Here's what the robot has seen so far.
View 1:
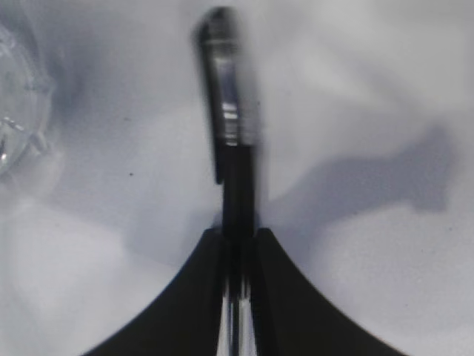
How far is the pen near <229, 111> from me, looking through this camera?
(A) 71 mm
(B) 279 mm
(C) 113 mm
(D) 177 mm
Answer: C
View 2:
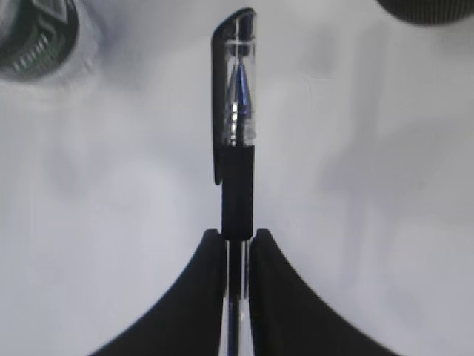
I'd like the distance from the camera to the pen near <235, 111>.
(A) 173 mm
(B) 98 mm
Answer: B
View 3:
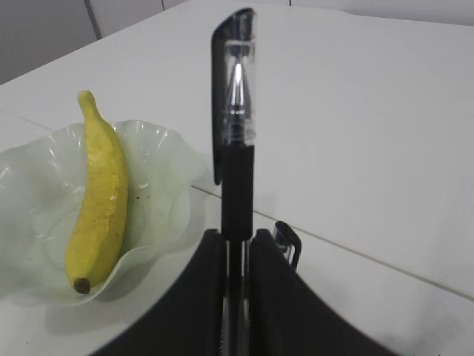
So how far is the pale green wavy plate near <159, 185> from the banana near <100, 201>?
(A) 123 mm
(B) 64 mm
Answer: B
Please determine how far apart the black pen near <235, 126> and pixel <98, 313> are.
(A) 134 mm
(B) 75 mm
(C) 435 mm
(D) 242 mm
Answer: D
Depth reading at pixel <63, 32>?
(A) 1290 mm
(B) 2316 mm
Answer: A
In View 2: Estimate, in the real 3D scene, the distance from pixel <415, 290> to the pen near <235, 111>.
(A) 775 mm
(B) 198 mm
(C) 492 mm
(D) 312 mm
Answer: B
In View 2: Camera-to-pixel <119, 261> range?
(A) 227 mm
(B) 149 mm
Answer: A
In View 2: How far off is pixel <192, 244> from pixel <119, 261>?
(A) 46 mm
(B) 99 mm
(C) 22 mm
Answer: A
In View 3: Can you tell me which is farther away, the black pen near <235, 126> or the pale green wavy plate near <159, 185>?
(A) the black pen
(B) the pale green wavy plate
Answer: B
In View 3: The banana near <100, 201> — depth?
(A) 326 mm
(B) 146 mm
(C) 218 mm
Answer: A
